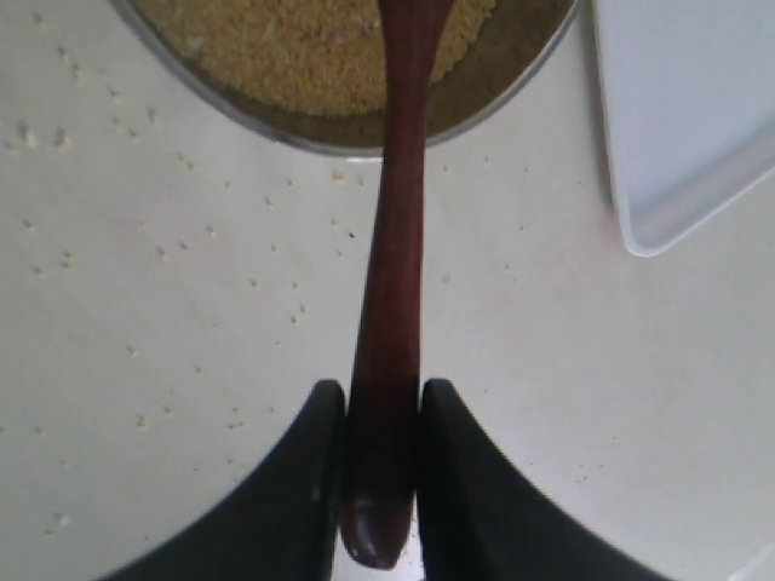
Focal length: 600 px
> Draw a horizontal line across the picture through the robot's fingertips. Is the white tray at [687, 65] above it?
yes
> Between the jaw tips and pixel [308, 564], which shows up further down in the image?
pixel [308, 564]
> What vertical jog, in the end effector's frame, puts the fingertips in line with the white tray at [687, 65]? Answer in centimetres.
6.0 cm up
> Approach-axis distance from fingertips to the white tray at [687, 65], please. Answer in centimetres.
approximately 20.8 cm
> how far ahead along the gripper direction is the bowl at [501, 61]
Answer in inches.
approximately 3.2 in
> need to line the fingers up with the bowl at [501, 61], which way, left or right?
right
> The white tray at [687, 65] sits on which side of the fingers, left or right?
right
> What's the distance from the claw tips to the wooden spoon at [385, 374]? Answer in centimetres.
approximately 1.9 cm
